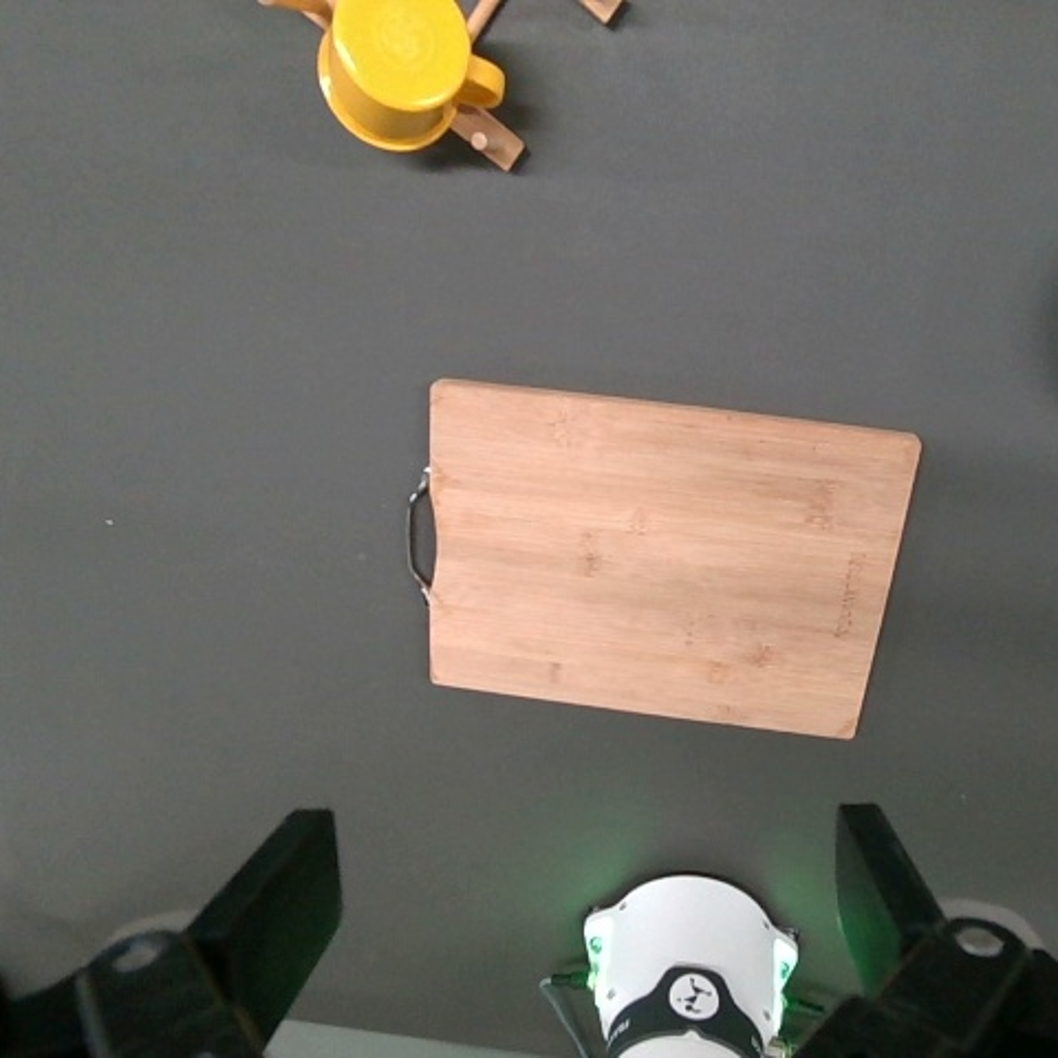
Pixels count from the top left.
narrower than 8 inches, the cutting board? No
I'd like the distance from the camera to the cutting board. 24 inches
